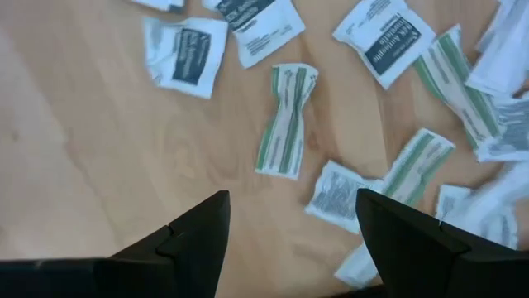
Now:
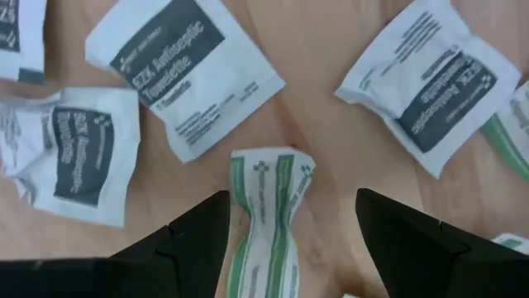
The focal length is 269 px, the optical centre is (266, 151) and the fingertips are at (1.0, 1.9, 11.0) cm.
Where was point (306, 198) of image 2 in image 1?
[312, 97]
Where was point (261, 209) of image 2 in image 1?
[286, 99]
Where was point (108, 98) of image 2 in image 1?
[211, 25]
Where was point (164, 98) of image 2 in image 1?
[241, 28]
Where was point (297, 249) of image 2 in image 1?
[304, 129]
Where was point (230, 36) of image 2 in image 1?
out of view
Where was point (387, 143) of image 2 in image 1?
[359, 68]
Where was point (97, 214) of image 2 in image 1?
[195, 91]
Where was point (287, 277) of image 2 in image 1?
[295, 147]
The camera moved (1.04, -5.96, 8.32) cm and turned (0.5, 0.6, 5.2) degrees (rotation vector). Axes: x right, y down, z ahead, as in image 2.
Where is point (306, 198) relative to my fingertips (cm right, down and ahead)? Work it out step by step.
Match in image 1: (312, 97)
Lens distortion: small
With the camera's turn undone = (312, 97) rotated by (-0.5, -0.6, -5.2) degrees = (304, 96)
Disparity in y = 96 - 198 = -102 px
Pixels from centre = 96 - 151 = -55 px
Depth = (focal length · move down - pixels from centre · move ahead) / disparity = (269 · (-5.96) - (-55) · 8.32) / (-102) = (-1603.24 - (-457.6)) / (-102) = -1145.64 / (-102) = 11.2 cm
Right of the camera = (x - centre x) · depth / focal length = (306 - 266) · 11.2 / 269 = 1.7 cm
Down from the camera = (y - centre y) · depth / focal length = (198 - 151) · 11.2 / 269 = 2.0 cm
From the fingertips = (right, down, depth) - fingertips = (1.7, 2.0, 11.2) - (1.0, 1.9, 11.0) = (0.7, 0.1, 0.2) cm
Between the fingers? yes
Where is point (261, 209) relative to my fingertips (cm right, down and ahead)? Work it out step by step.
Match in image 1: (286, 99)
Lens distortion: small
With the camera's turn undone = (286, 99) rotated by (-0.5, -0.6, -5.2) degrees = (278, 100)
Disparity in y = 100 - 209 = -109 px
Pixels from centre = 100 - 151 = -51 px
Depth = (focal length · move down - pixels from centre · move ahead) / disparity = (269 · (-5.96) - (-51) · 8.32) / (-109) = (-1603.24 - (-424.32)) / (-109) = -1178.92 / (-109) = 10.8 cm
Right of the camera = (x - centre x) · depth / focal length = (261 - 266) · 10.8 / 269 = -0.2 cm
Down from the camera = (y - centre y) · depth / focal length = (209 - 151) · 10.8 / 269 = 2.3 cm
From the fingertips = (right, down, depth) - fingertips = (-0.2, 2.3, 10.8) - (1.0, 1.9, 11.0) = (-1.2, 0.4, -0.2) cm
Between the fingers? yes
